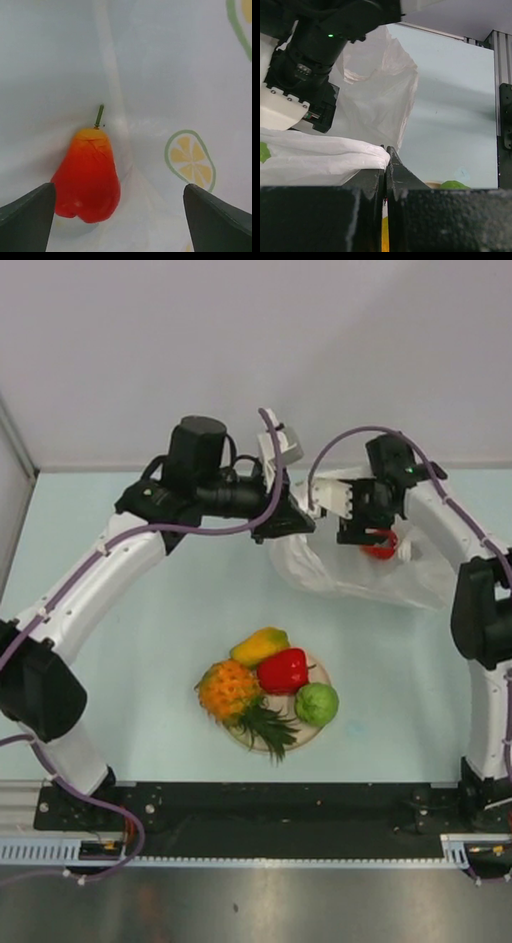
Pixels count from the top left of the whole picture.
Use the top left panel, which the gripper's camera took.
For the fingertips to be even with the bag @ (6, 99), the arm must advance 8 centimetres.
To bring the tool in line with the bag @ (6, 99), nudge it left.
